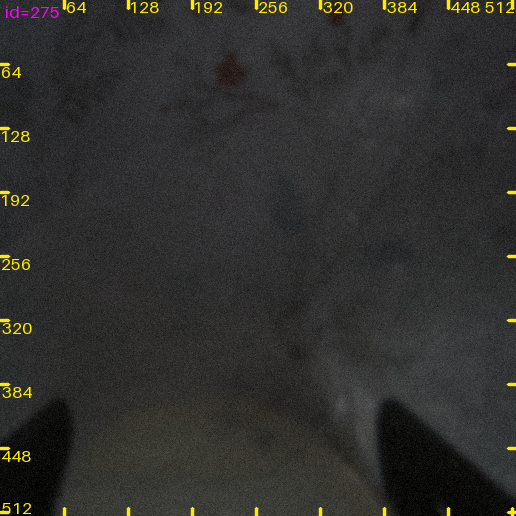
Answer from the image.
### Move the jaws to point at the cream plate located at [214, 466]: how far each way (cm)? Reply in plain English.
Shift 0.6 cm left and 6.6 cm down.

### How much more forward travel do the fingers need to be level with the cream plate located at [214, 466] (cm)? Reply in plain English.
I'd say 2.3 cm.

